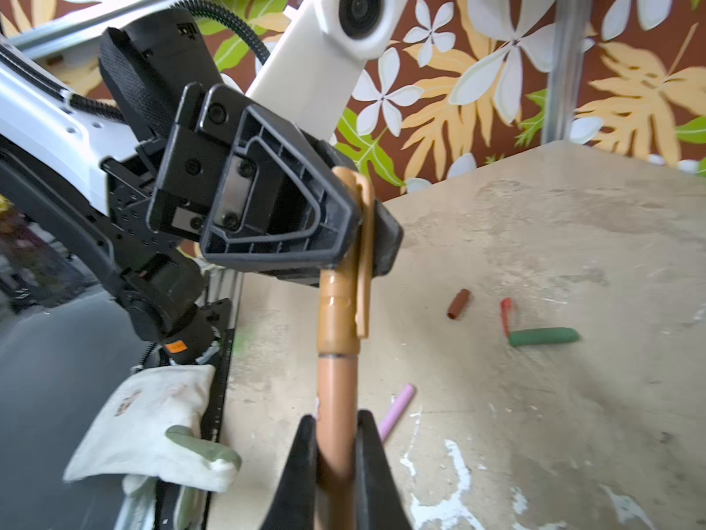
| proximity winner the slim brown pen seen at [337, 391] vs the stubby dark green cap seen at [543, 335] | the slim brown pen |
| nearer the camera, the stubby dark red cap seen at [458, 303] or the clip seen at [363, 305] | the clip |
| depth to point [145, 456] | 24.6 cm |
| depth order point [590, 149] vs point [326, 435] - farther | point [590, 149] |
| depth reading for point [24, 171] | 25.5 cm |
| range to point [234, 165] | 12.0 cm |
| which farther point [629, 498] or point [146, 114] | point [629, 498] |
